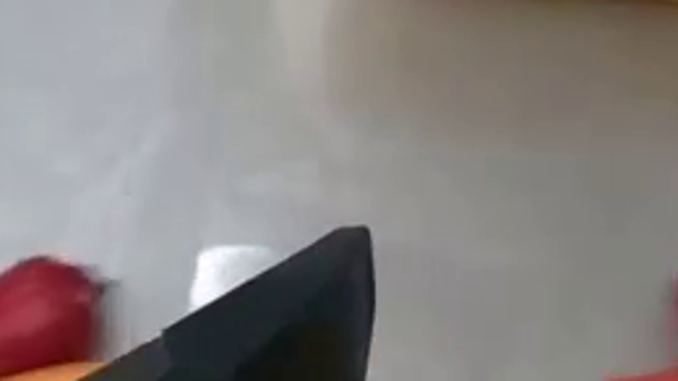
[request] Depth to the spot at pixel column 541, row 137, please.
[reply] Roughly 0.282 meters.
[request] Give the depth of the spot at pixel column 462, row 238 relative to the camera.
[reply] Roughly 0.257 meters.
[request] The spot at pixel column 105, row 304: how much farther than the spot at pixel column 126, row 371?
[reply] Roughly 0.171 meters.
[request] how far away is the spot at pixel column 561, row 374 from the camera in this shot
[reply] Roughly 0.230 meters.
